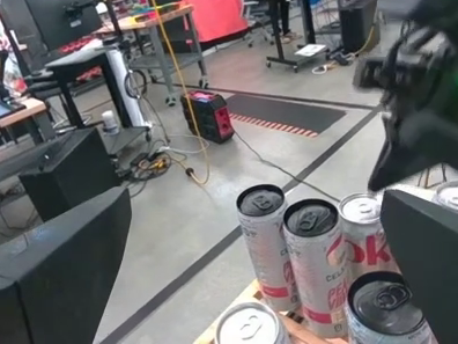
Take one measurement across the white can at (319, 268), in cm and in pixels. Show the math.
True size ≈ 4.8 cm
Opposite edges: (294, 272), (342, 266)
Size in the image = √((342 - 294)² + (272 - 266)²) = 48 px
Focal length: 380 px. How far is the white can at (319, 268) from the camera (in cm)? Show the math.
Depth = focal length · true size / size in the image = 380 · 4.8 / 48 = 38.0 cm
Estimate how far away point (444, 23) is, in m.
0.292
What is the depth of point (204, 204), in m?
2.512
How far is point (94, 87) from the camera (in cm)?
532.1
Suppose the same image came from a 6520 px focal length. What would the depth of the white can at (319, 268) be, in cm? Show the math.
Depth = focal length · true size / size in the image = 6520 · 4.8 / 48 = 652.0 cm
